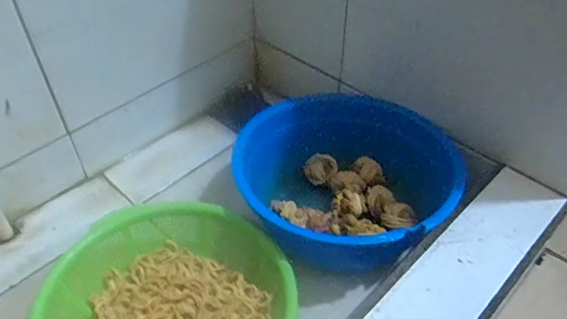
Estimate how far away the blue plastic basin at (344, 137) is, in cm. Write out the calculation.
Edge pixels: (232, 175), (467, 175)
Real size ≈ 35.3 cm
Size in the image = 467 − 232 = 235 px
Focal length ≈ 490 px
Distance from the camera = focal length × real size ÷ size in the image = 490 × 35.3 ÷ 235 = 73.6 cm
